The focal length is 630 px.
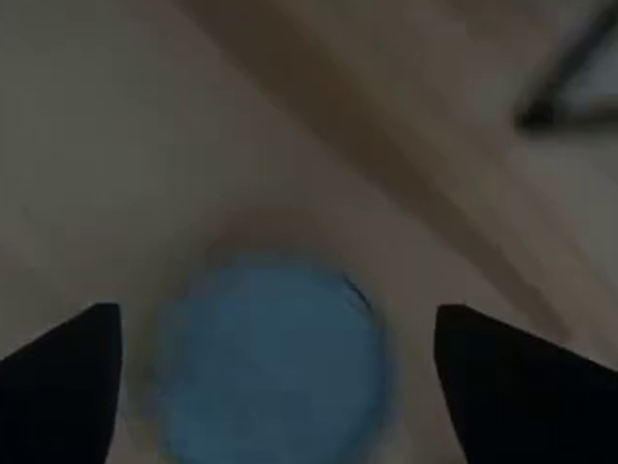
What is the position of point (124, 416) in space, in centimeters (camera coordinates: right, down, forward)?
(-6.8, 6.8, 22.3)

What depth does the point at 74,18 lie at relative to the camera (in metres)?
0.219

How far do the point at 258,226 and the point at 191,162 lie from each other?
36mm

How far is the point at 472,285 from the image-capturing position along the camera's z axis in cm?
27.2

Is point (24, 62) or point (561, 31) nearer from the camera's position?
point (24, 62)

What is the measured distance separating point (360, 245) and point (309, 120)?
5.4 centimetres

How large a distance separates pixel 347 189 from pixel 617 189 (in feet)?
0.418

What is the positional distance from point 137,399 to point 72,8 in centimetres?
14.7

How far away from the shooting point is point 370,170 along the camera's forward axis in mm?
257

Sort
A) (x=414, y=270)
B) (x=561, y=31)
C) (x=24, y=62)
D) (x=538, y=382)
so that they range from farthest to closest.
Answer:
(x=561, y=31)
(x=414, y=270)
(x=24, y=62)
(x=538, y=382)

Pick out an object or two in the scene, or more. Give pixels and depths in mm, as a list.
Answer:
- blue-topped tin (272, 372): 234 mm

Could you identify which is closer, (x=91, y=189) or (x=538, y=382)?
(x=538, y=382)

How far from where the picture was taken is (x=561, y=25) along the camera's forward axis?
0.945 feet

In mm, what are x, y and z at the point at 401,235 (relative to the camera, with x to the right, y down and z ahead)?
(36, 1, 261)

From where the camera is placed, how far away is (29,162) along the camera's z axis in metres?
0.214

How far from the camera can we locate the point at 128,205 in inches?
8.86

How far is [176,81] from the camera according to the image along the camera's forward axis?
0.760 ft

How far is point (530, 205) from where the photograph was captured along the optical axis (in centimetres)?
28.1
